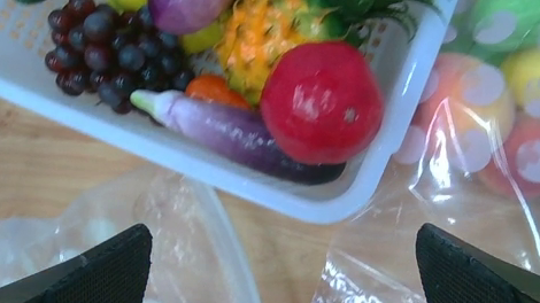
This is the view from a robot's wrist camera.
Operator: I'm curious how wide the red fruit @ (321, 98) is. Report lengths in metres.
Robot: 0.068 metres.
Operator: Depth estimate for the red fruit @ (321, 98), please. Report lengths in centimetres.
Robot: 24.7 centimetres.
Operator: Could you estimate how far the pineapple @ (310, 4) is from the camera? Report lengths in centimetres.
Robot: 30.0 centimetres.
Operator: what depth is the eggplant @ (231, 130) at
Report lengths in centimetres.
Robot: 32.9 centimetres.
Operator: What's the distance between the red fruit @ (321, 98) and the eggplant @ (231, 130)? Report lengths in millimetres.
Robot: 102 millimetres.
